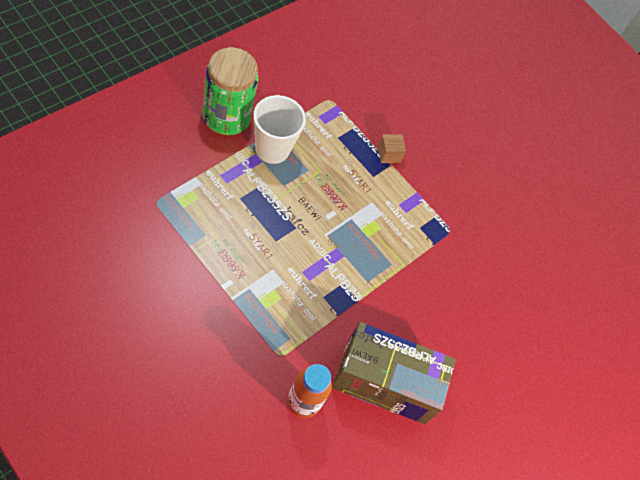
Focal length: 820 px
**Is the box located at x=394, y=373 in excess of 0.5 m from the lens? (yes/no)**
yes

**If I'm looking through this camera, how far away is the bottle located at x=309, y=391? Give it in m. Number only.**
0.932

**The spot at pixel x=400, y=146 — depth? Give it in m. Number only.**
1.171

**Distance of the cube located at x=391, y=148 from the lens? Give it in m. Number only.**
1.167

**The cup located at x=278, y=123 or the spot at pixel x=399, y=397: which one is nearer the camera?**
spot at pixel x=399, y=397

